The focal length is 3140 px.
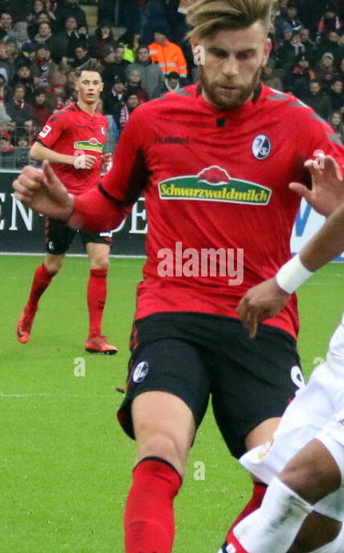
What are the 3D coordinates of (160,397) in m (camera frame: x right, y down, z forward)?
(-0.04, 0.37, 9.47)

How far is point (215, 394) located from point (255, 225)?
0.56 m

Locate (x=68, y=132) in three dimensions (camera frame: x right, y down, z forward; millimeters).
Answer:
(-901, -1251, 27286)

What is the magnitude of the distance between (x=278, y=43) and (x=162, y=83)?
2.74 metres

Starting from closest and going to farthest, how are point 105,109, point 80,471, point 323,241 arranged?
1. point 323,241
2. point 80,471
3. point 105,109

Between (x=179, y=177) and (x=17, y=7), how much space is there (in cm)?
3771

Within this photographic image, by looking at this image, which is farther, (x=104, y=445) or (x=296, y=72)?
(x=296, y=72)

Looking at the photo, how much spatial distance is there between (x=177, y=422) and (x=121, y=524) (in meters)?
4.22

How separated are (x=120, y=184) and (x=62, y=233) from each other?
14.6 metres

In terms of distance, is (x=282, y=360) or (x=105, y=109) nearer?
(x=282, y=360)

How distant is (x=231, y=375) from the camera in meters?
9.81

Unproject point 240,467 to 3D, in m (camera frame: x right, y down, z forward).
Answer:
(0.36, 1.01, 16.51)

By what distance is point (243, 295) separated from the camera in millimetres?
9889

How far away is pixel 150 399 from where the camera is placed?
9491 millimetres

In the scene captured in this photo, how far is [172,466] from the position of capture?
9.29 metres

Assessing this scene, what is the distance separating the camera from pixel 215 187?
32.7ft

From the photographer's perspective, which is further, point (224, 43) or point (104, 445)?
point (104, 445)

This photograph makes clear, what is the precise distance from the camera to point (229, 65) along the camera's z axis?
9793mm

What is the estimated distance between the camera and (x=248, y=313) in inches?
369

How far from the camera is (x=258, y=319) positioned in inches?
372

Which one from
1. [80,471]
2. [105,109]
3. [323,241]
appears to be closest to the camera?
[323,241]

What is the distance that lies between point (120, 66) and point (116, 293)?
11.2 meters

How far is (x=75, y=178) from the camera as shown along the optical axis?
27.4 metres
